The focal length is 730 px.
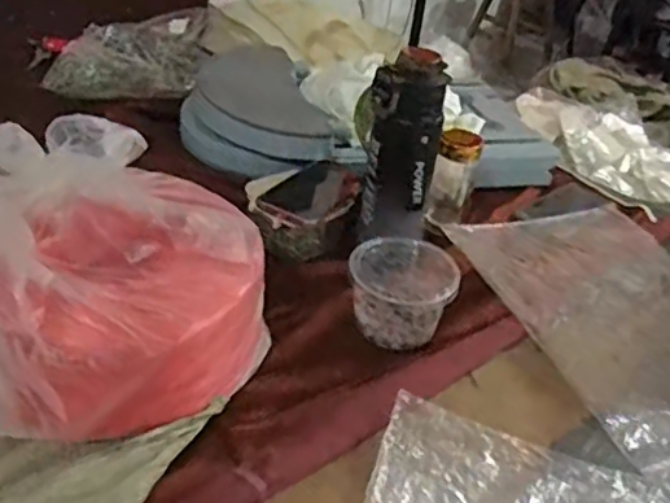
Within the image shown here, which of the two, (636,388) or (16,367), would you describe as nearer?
(16,367)

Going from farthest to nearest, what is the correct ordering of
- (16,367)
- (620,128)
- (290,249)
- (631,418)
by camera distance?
(620,128), (290,249), (631,418), (16,367)

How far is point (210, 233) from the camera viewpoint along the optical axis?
63.1 centimetres

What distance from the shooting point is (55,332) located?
1.856 feet

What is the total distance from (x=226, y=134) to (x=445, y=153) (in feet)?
1.06

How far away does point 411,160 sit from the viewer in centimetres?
78.7

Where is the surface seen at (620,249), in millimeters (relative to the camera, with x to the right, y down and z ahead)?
(356, -2, 922)

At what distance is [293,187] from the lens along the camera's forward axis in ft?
3.08

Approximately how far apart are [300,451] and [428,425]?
0.12 metres

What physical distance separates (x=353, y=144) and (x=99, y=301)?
445 millimetres

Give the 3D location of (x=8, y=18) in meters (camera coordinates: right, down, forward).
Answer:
(-0.602, -0.428, 1.346)

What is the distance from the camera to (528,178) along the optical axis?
3.420ft

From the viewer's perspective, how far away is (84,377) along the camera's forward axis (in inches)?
21.85

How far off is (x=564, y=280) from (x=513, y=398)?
0.20 metres

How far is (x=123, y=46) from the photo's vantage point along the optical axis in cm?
106.6

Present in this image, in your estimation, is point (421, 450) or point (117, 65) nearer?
point (421, 450)

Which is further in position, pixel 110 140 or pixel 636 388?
pixel 636 388

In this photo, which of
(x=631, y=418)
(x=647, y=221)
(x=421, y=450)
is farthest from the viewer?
(x=647, y=221)

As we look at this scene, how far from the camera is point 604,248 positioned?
0.92 meters

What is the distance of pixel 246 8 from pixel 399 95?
587 millimetres

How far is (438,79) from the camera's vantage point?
0.75 m

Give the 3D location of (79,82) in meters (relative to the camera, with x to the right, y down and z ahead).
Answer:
(-0.376, -0.249, 1.076)

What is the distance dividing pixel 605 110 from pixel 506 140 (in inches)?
15.10
